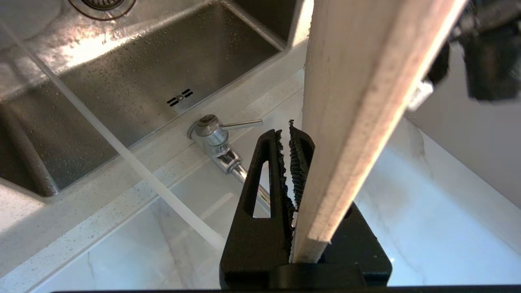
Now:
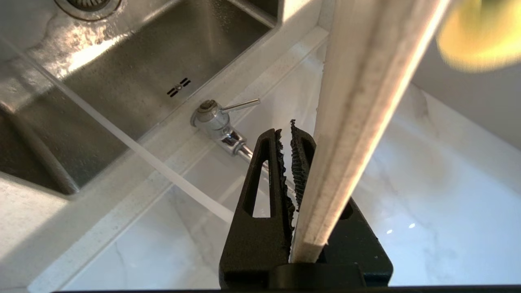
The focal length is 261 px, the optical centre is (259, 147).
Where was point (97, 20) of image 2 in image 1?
[106, 20]
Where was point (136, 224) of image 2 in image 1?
[115, 235]
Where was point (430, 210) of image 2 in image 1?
[419, 252]
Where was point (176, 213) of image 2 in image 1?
[158, 228]
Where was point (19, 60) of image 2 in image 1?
[16, 50]
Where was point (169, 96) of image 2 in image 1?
[169, 105]
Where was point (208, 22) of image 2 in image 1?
[218, 36]
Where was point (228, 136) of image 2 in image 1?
[225, 153]
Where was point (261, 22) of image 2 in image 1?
[270, 44]
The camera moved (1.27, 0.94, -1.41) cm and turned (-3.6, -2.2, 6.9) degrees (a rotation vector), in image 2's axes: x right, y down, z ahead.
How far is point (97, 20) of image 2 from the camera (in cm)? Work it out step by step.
In image 1: (106, 20)
Lens distortion: small
Corrected for the turn = (106, 20) rotated by (3.6, 2.2, -6.9) degrees = (100, 21)
Shift in x = 100 - 97 = 3 px, too small to triangulate
Depth: about 48.2 cm
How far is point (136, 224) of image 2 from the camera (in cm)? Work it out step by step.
In image 1: (115, 235)
Lens distortion: small
Corrected for the turn = (115, 235) rotated by (3.6, 2.2, -6.9) degrees = (141, 231)
Shift in y = 231 - 224 = 7 px, too small to triangulate
Depth: about 49.5 cm
